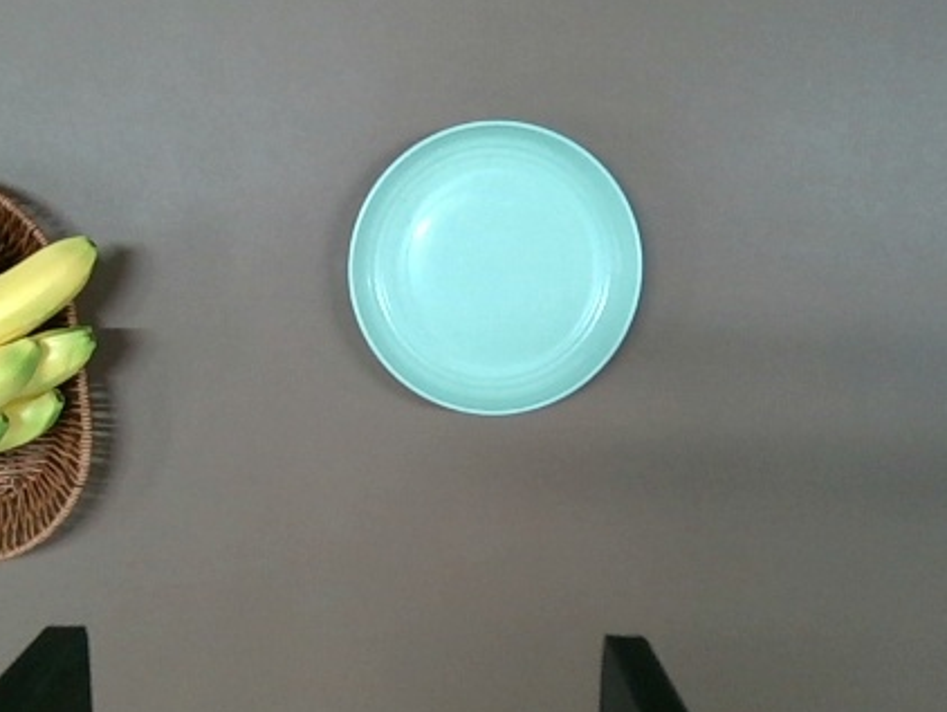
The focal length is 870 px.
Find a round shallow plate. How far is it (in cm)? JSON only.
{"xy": [497, 261], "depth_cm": 60.8}
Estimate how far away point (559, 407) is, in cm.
62.6
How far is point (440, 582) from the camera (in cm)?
64.8
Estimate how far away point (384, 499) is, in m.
0.640
